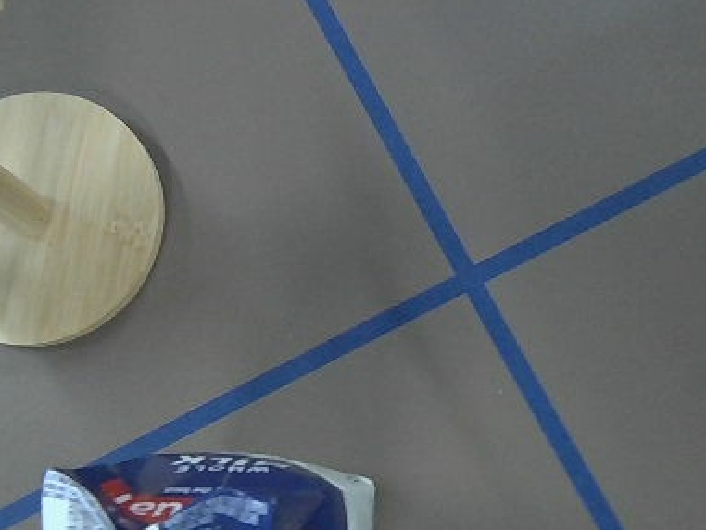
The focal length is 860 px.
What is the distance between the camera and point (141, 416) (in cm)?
41.1

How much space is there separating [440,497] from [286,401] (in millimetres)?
85

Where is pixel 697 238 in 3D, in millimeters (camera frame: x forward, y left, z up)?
(408, -163, 13)

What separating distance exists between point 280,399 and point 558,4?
24.1cm

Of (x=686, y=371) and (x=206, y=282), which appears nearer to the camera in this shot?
(x=686, y=371)

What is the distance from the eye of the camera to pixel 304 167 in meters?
0.434

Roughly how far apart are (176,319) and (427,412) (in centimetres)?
12.9

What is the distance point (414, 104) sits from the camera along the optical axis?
0.437m

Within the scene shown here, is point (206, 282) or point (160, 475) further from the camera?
point (206, 282)

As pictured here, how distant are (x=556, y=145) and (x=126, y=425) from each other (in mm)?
248

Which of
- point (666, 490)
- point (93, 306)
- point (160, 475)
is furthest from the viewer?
point (93, 306)

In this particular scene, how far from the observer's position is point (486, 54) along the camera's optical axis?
0.440 meters

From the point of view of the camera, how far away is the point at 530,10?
44.4cm

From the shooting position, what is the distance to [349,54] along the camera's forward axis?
44.6cm

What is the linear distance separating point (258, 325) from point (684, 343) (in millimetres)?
201

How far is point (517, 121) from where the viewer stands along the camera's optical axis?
0.430 meters

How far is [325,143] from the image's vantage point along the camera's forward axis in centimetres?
43.6

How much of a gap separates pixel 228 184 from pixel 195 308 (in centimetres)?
6.5

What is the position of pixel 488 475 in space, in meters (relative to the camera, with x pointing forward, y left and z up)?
(0.390, -0.062, -0.097)

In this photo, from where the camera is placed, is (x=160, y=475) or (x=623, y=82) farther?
(x=623, y=82)

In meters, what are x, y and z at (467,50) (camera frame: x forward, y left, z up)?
(0.441, -0.058, 0.107)

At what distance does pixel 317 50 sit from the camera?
0.448 m

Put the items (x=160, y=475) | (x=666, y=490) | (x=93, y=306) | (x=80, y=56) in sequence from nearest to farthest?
(x=160, y=475) → (x=666, y=490) → (x=93, y=306) → (x=80, y=56)
